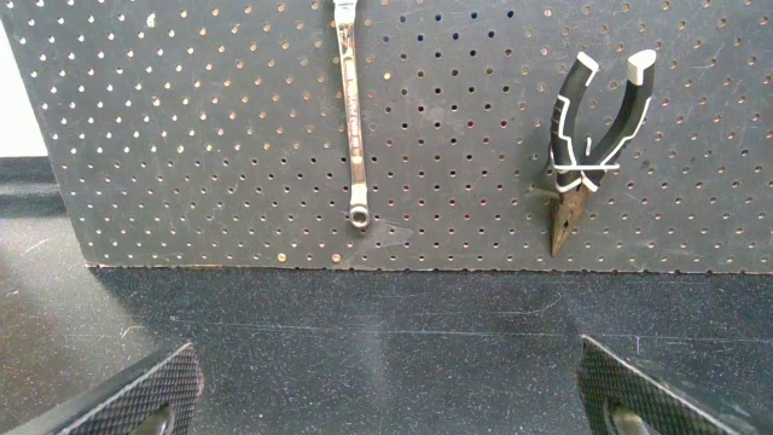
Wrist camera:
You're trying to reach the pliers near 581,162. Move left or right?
Right!

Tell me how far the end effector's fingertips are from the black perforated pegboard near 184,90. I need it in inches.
Something like 12.3 in.

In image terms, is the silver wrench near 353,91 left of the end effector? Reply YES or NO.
YES

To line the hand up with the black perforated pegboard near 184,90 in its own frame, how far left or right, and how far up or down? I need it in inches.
You'd move 7.0 in to the left and 1.0 in up.

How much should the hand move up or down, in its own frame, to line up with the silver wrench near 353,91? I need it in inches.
The gripper's vertical error to the silver wrench near 353,91, expressed in its own frame, is 1.1 in up.

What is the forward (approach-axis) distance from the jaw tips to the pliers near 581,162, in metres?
About 0.221 m, forward only.

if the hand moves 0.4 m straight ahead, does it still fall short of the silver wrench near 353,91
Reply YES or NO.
NO

